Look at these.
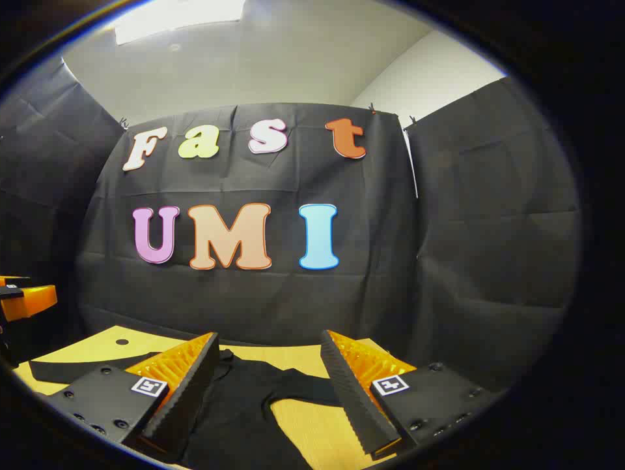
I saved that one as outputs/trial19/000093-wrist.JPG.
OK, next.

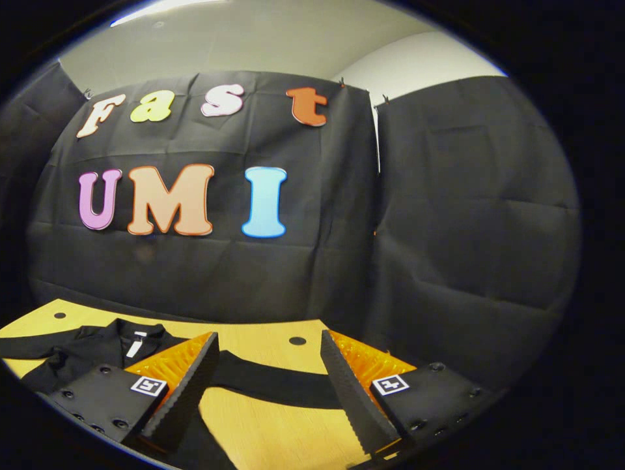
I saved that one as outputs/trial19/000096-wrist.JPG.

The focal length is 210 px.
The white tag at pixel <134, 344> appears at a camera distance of 338 mm.
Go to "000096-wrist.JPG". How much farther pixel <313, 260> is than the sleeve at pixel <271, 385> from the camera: 486 mm.
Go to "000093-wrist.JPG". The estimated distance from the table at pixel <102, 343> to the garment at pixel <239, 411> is 591 mm.
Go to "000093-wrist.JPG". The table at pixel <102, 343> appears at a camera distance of 369 mm.
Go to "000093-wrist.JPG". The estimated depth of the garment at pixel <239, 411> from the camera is 283 mm.
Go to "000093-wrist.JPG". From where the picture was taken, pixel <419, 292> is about 918 mm away.
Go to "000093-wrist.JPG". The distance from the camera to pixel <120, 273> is 706 mm.
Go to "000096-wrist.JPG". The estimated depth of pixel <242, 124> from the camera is 755 mm.
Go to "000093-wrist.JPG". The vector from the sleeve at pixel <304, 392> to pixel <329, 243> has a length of 621 mm.
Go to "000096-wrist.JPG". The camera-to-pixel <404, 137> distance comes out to 839 mm.
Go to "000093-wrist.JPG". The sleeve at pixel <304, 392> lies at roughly 399 mm from the camera.
